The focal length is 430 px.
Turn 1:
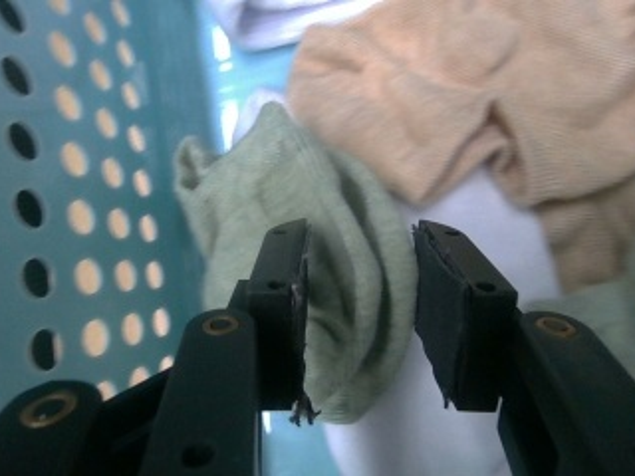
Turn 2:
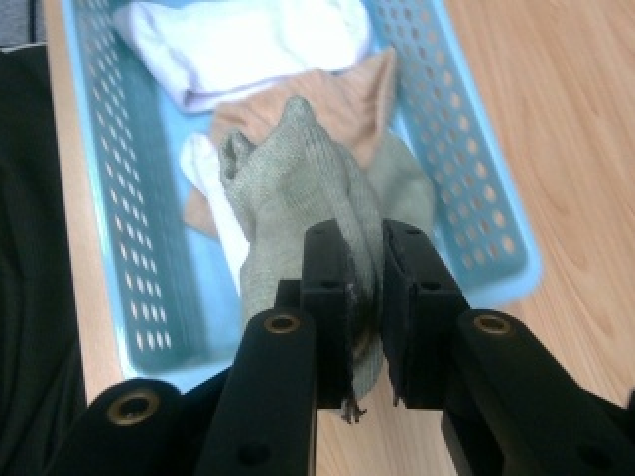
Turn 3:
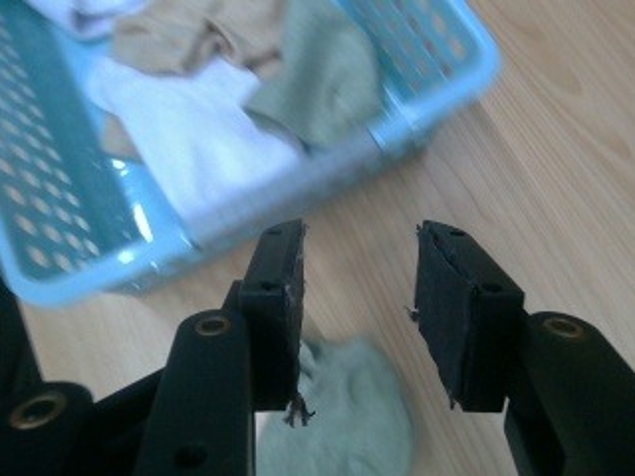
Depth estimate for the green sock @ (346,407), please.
Roughly 21.5 cm from the viewpoint.

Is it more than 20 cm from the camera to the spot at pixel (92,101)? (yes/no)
yes

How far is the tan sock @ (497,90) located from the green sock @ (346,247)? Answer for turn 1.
Around 8.3 cm, point to point.

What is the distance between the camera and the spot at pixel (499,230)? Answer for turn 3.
Close to 24.2 cm.

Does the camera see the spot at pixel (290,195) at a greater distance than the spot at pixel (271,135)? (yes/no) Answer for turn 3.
no

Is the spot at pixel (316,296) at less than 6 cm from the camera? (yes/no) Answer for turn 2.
no

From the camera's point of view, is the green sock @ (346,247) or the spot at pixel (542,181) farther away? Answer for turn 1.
My answer is the spot at pixel (542,181).

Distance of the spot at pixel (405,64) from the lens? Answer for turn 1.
14.1 cm, roughly.

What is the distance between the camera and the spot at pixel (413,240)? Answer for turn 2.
It's 9.6 cm away.

